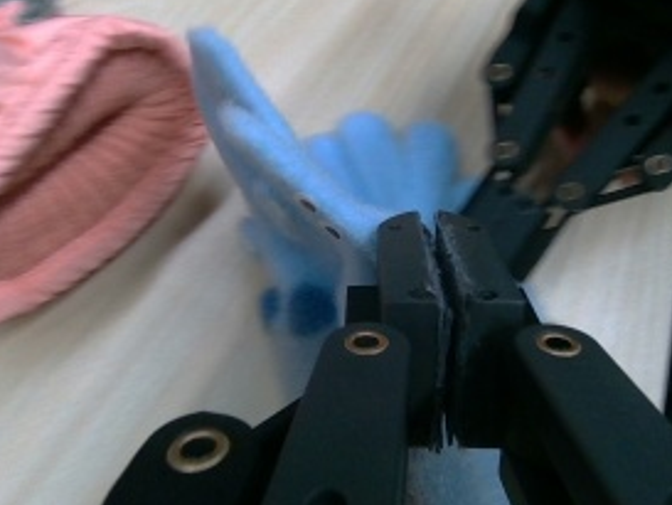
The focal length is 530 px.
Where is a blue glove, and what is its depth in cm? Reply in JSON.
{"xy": [326, 185], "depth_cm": 10.7}
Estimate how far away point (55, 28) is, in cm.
13.7
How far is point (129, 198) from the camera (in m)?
0.154
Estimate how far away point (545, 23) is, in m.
0.147
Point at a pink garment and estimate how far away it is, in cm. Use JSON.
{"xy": [30, 131], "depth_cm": 11.9}
